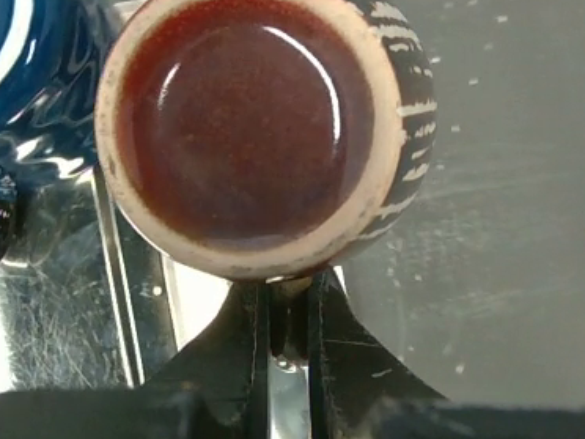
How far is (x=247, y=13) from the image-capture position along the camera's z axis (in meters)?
0.079

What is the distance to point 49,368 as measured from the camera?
0.796 feet

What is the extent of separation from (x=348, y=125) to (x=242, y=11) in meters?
0.020

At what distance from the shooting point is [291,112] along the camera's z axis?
0.266 feet

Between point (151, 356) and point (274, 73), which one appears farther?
point (151, 356)

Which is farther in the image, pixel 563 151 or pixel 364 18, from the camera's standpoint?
pixel 563 151

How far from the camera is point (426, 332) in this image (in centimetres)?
24.9

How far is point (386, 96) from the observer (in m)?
0.077

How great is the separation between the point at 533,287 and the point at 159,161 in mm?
206

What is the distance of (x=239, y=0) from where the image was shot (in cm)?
7.8

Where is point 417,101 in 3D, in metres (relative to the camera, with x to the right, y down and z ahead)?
(0.017, -0.016, 0.084)

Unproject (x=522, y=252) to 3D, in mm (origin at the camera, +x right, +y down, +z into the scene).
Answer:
(94, 13, 251)

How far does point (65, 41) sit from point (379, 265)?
0.143 meters

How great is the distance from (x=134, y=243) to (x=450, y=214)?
12.7 centimetres

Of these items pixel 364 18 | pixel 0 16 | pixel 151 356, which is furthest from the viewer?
pixel 151 356

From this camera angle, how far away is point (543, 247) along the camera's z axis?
0.823ft

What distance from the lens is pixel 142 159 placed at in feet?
0.277

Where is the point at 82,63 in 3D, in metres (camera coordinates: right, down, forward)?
(-0.065, -0.048, 0.187)

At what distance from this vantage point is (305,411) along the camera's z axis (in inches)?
9.67

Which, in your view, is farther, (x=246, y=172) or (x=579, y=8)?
(x=579, y=8)

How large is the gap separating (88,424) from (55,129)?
180 millimetres

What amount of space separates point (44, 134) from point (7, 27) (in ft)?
0.141

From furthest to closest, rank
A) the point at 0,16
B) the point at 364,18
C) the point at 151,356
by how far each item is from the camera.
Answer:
1. the point at 151,356
2. the point at 0,16
3. the point at 364,18
